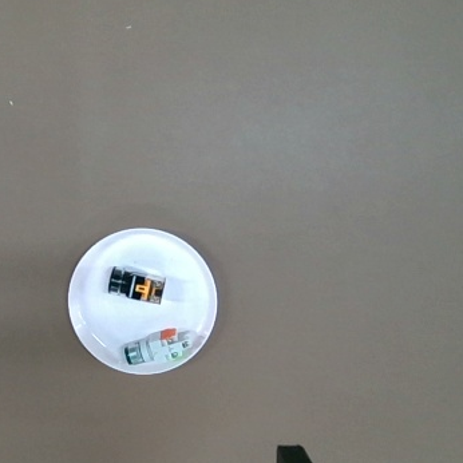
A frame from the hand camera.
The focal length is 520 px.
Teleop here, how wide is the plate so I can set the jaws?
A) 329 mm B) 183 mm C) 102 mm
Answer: B)
